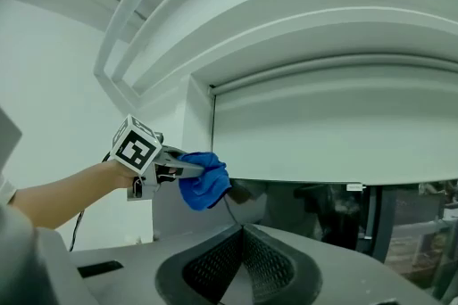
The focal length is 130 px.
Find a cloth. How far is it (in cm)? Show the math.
Position in the image: (204, 181)
Opposite edges: (195, 153), (211, 208)
Apparent size = √((211 − 195)² + (208 − 153)²) = 57 px
Physical size ≈ 13.0 cm
Distance from the camera = focal length × physical size / apparent size = 130 × 13.0 / 57 = 29.6 cm
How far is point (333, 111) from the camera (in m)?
0.522
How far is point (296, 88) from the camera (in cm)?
61.0
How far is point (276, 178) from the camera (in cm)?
63.0
